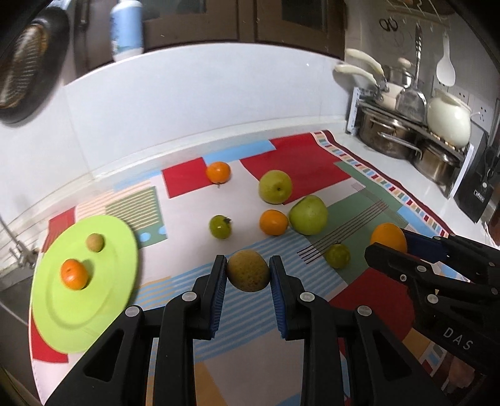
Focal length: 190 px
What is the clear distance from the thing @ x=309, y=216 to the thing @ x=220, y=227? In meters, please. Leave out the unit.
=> 0.072
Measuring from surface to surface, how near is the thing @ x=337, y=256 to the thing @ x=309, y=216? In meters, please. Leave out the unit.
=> 0.028
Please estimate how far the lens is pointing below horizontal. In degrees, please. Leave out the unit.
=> 41
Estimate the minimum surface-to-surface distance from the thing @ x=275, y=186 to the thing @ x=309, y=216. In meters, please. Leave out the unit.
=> 0.040
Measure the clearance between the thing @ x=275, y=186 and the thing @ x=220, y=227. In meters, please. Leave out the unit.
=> 0.065
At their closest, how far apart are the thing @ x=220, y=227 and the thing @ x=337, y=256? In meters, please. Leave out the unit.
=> 0.115
